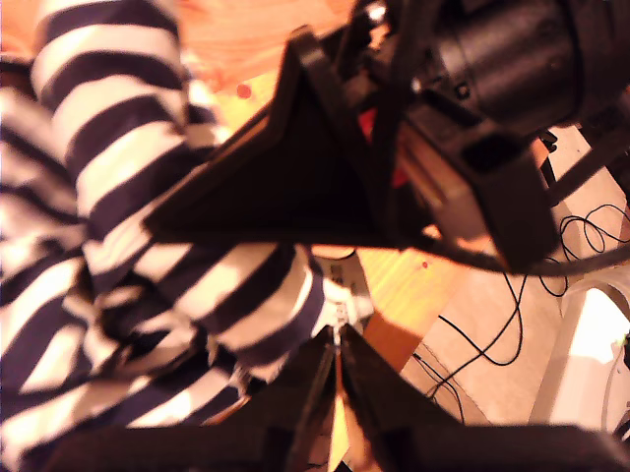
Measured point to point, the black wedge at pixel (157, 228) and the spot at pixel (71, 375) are 4 inches apart.
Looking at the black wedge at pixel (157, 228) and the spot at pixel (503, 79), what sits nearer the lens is the spot at pixel (503, 79).
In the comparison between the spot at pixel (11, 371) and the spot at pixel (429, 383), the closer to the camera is the spot at pixel (11, 371).
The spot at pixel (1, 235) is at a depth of 8 inches.
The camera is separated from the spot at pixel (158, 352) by 8 inches.
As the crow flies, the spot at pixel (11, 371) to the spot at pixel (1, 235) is 2 inches.
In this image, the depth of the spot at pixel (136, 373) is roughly 8 inches.
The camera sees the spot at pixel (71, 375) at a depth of 7 inches.
